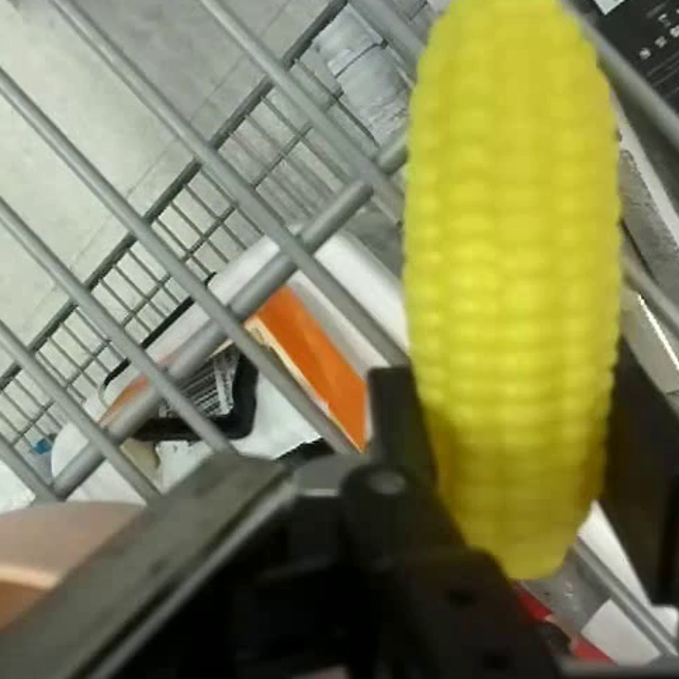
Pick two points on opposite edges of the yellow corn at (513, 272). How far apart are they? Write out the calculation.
Real size ~ 3.2 cm
Edges: (402, 279), (621, 266)
Size in the image = sqrt((621 - 402)**2 + (279 - 266)**2) = 219 px
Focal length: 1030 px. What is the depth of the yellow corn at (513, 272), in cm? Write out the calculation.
Depth = focal length * real size / size in the image = 1030 * 3.2 / 219 = 15.1 cm
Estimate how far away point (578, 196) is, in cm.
14.6
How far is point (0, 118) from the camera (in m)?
1.004
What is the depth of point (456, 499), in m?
0.158
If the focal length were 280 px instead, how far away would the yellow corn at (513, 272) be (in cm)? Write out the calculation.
Depth = focal length * real size / size in the image = 280 * 3.2 / 219 = 4.1 cm
